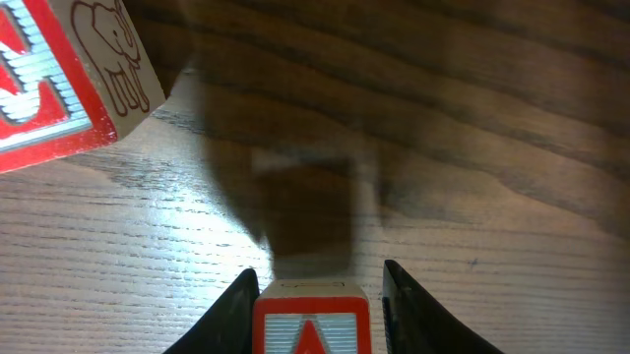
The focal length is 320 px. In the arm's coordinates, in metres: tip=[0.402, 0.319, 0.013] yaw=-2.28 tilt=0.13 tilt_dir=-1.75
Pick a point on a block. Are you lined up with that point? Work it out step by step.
Block: at (311, 313)
Spot straight below the gripper: (311, 292)
Offset right in the image ~ -0.002 m
Offset up in the image ~ 0.009 m (measured in the arm's xy plane; from this camera angle, the point appears below the landing spot)
Image right, in the arm's axes = (cos(yaw), sin(yaw)) = (cos(-2.28), sin(-2.28)) = (-0.651, -0.759)
Image up, in the arm's axes = (-sin(yaw), cos(yaw)) = (0.759, -0.651)
Move = offset right * image right + offset up * image up = -0.002 * (-0.651, -0.759) + 0.009 * (0.759, -0.651) = (0.008, -0.004) m
Goal = tip + move = (0.402, 0.319) + (0.008, -0.004) = (0.410, 0.315) m
Length of the move = sqrt(0.008**2 + (-0.004)**2) = 0.009 m
Lined up (within 0.02 m)? 0.009 < 0.02, so yes
